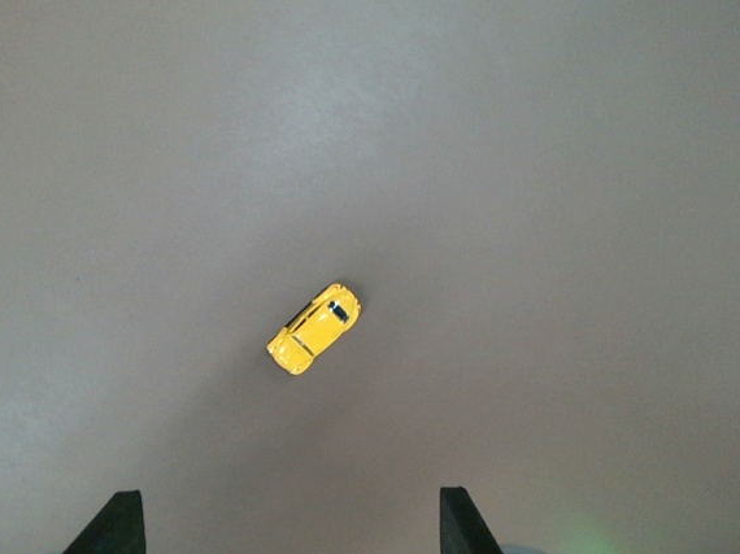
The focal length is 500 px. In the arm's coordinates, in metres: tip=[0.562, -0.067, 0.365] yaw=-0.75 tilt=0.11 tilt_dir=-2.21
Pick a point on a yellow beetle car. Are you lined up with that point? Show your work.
Yellow beetle car: pixel (331, 312)
Where the gripper would land: (309, 289)
Gap right in the picture ≈ 0.023 m
Gap up in the picture ≈ -0.018 m
Picture right, in the arm's axes = (cos(yaw), sin(yaw)) = (cos(-0.75), sin(-0.75)) = (0.732, -0.682)
Picture up, in the arm's axes = (-sin(yaw), cos(yaw)) = (0.682, 0.732)
Move = gap right · picture right + gap up · picture up = 0.023 · (0.732, -0.682) + (-0.018) · (0.682, 0.732) = (0.005, -0.029) m
Target = tip + move = (0.562, -0.067) + (0.005, -0.029) = (0.567, -0.096) m
Distance to move = √(0.005² + (-0.029)²) = 0.029 m
Lined up (within 0.02 m)? 0.029 ≥ 0.02, so no
